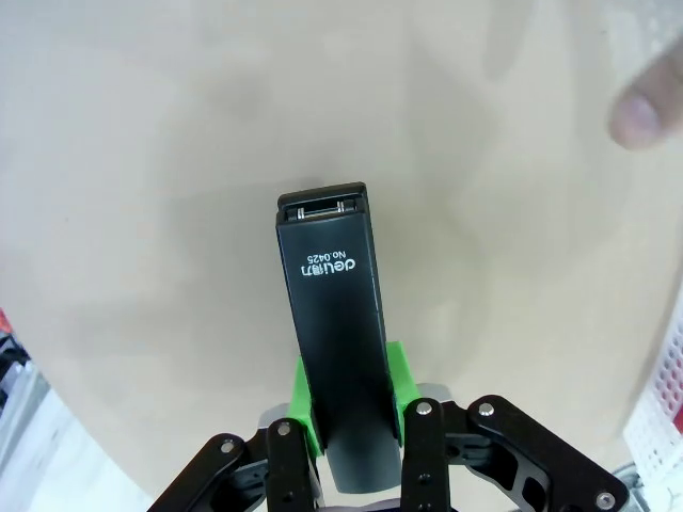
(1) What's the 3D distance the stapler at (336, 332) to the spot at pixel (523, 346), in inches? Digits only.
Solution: 5.5
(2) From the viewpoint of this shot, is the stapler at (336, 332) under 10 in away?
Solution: Yes
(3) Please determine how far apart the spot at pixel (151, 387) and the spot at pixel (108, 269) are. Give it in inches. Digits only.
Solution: 3.2
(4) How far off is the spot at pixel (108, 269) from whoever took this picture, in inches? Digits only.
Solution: 6.5
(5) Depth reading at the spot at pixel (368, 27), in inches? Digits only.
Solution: 4.9
